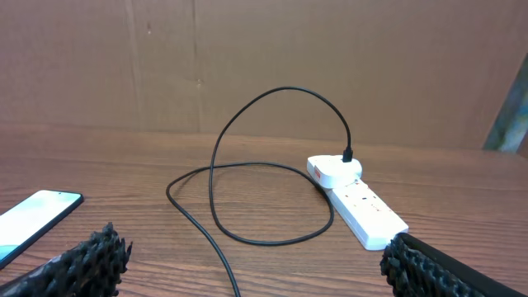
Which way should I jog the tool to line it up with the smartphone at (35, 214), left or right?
left
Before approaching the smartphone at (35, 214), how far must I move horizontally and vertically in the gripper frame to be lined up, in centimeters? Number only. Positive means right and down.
[-30.3, 15.8]
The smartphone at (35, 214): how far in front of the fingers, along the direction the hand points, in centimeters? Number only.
21.1
